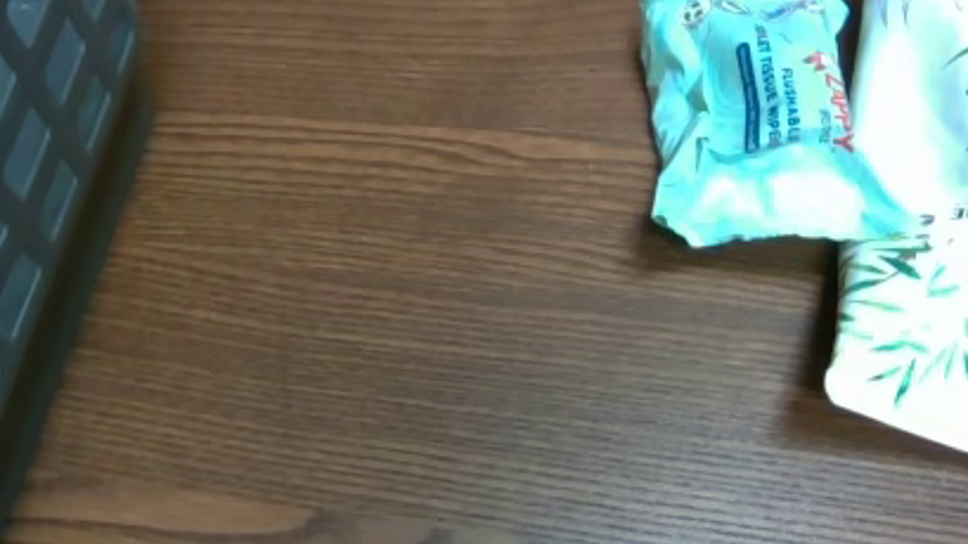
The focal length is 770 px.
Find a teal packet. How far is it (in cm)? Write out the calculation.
Pixel: (765, 178)
Edge pixels: (653, 118), (849, 106)
Span in the image = √((849 - 653)² + (118 - 106)²) = 196 px
True span ≈ 6.7 cm
Depth = focal length · true span / span in the image = 770 · 6.7 / 196 = 26.3 cm
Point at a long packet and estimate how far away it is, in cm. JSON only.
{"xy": [936, 370], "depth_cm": 22.5}
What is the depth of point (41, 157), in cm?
23.1
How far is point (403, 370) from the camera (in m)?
0.268
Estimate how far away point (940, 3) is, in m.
0.262
